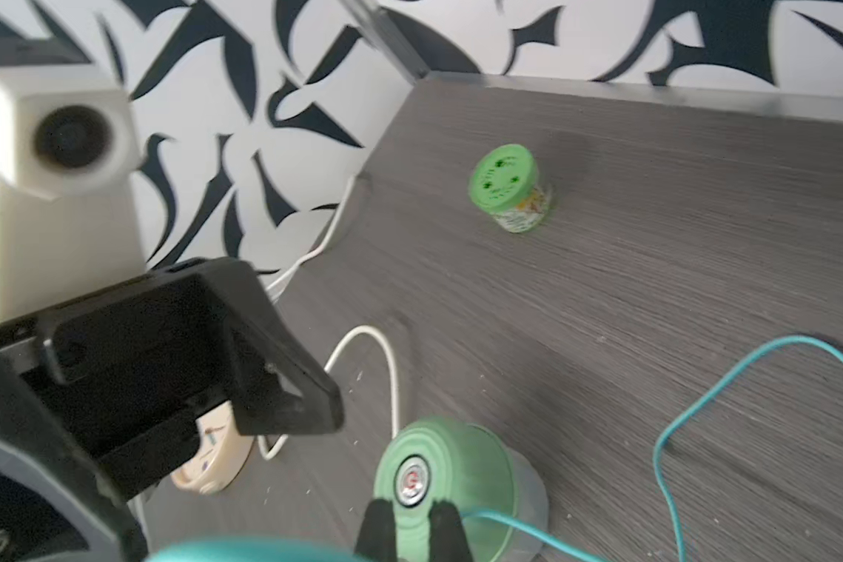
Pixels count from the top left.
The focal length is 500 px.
Can the hand, opened 0.04 m, get around the small green-lidded jar @ (512, 193)?
=> No.
So how far away from us is the small green-lidded jar @ (512, 193) in this picture? Roughly is fine.
=> Judging by eye, the small green-lidded jar @ (512, 193) is 0.46 m from the camera.
